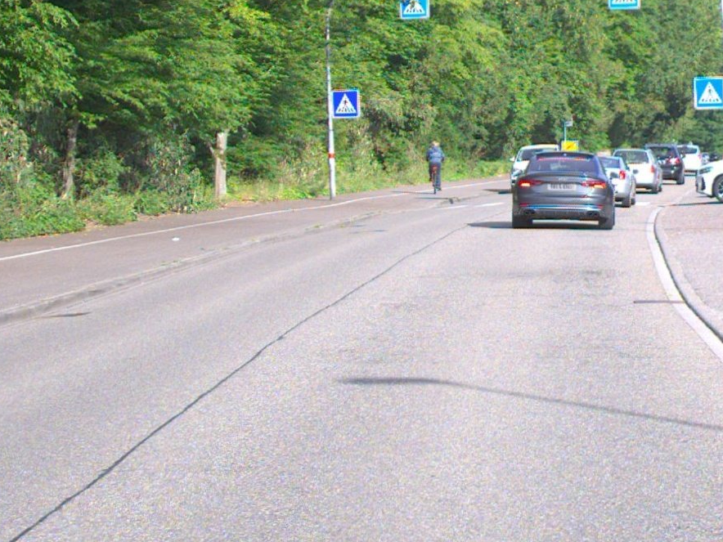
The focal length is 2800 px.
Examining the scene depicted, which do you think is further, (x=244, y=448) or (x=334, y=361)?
(x=334, y=361)

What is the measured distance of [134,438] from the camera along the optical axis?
15.2m

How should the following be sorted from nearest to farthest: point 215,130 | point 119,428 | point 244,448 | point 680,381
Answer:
point 244,448, point 119,428, point 680,381, point 215,130

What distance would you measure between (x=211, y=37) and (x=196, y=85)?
3266mm

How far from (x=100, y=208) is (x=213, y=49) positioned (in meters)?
7.70

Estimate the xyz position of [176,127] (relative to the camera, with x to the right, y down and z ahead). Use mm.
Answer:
(-3985, -3079, 60492)

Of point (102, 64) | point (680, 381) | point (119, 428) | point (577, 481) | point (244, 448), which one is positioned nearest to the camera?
point (577, 481)

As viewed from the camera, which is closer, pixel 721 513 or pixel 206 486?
pixel 721 513

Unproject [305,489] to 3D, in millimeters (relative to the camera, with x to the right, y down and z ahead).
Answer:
(-250, 975, 12668)

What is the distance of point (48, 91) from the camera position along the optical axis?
52943mm

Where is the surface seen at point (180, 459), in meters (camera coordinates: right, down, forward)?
(-0.91, 0.94, 14.17)

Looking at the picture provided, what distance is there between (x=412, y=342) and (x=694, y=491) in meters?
9.34

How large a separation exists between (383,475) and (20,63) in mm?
34080

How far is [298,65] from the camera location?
77.0m

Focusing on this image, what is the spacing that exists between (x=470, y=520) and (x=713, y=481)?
161cm

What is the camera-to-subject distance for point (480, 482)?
12.8 meters

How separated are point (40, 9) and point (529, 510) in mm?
34698

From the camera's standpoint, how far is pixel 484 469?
13.5m

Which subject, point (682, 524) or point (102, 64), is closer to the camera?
point (682, 524)

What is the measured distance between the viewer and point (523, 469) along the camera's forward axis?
13.4m

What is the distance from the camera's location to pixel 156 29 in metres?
58.2

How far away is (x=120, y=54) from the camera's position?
182 ft

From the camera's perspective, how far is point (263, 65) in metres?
72.9
